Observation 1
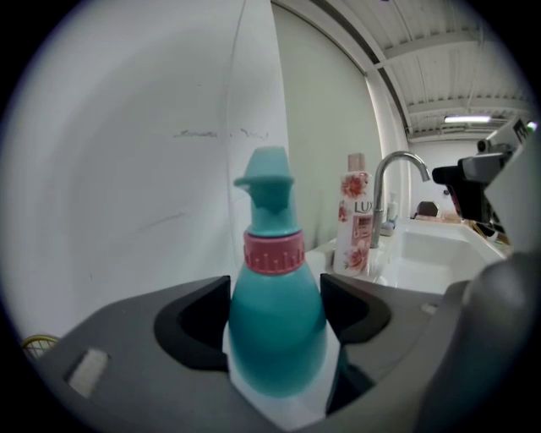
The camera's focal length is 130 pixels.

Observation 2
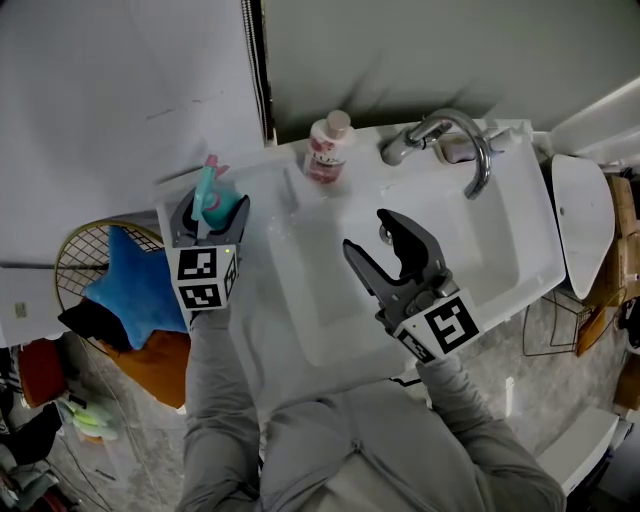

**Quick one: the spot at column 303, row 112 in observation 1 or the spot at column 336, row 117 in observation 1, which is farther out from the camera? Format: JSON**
{"result": "spot at column 336, row 117 in observation 1"}

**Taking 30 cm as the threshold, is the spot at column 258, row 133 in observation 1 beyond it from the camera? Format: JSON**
{"result": false}

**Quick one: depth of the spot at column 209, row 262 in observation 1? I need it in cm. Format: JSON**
{"result_cm": 14.4}

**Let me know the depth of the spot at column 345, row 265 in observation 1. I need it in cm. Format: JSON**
{"result_cm": 19.9}

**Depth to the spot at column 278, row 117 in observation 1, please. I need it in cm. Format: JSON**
{"result_cm": 17.2}

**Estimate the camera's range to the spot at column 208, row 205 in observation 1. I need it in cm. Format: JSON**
{"result_cm": 13.8}

